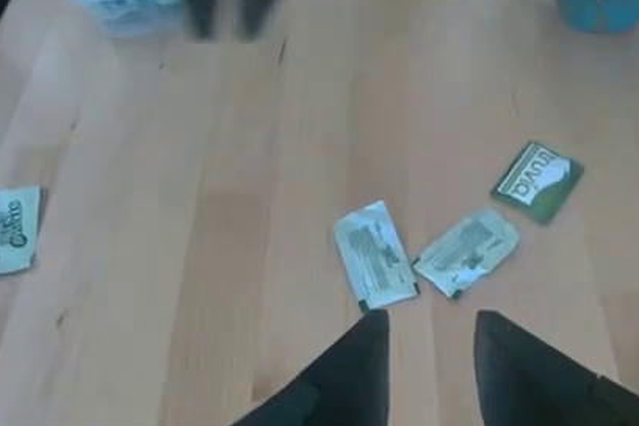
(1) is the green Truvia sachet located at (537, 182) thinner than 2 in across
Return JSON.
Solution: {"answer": true}
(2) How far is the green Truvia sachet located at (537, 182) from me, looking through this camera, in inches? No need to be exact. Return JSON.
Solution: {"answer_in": 12}
